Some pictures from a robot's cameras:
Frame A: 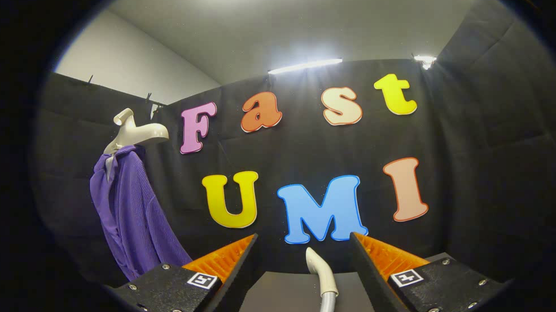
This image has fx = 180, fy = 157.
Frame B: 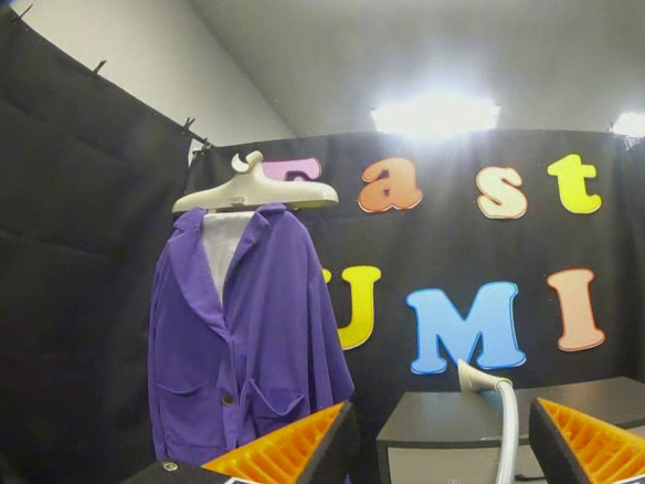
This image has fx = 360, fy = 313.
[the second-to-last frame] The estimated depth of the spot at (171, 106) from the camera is 109 cm.
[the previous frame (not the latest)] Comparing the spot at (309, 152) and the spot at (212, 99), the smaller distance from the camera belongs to the spot at (309, 152).
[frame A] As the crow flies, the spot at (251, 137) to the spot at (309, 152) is 30 cm.
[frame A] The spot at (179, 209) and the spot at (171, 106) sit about 77 cm from each other.
